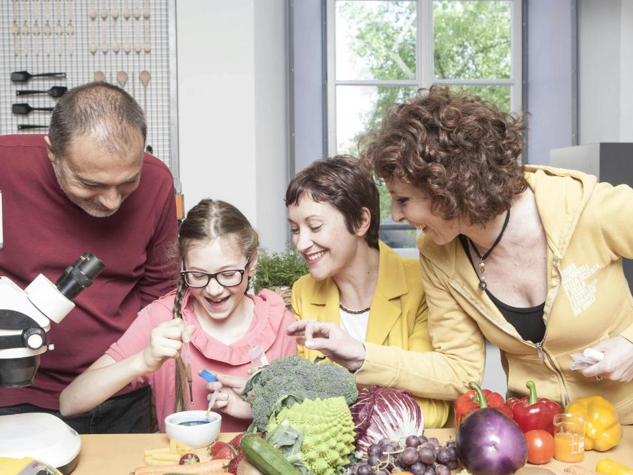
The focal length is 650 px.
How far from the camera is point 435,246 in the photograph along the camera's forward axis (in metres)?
1.86

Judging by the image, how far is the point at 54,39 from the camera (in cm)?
352

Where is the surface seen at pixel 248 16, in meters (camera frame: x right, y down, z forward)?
(-0.35, -1.16, 3.41)

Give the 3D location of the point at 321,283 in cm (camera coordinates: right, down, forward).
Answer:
(2, 15, 217)

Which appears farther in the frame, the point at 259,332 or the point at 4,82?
the point at 4,82

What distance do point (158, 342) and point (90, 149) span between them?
1.72ft

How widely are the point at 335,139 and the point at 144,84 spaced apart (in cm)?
239

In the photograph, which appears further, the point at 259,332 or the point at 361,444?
the point at 259,332

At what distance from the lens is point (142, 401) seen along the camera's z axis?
2.18 meters

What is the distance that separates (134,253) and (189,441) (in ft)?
2.52

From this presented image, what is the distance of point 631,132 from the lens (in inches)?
182

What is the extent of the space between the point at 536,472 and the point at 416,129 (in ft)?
2.68

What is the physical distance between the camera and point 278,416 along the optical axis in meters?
1.36

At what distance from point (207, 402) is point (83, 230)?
65cm

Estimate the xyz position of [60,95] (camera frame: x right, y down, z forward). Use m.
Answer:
(-1.37, -0.76, 3.48)

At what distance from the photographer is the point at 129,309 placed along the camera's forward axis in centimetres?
212

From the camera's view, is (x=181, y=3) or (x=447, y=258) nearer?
(x=447, y=258)

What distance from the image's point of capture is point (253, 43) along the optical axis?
3.42 metres

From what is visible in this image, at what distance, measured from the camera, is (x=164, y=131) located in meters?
3.47

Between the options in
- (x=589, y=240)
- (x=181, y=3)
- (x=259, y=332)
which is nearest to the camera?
(x=589, y=240)

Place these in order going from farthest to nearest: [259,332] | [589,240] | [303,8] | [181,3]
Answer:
1. [303,8]
2. [181,3]
3. [259,332]
4. [589,240]

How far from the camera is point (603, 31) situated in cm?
494

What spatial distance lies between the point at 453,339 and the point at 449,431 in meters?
0.26
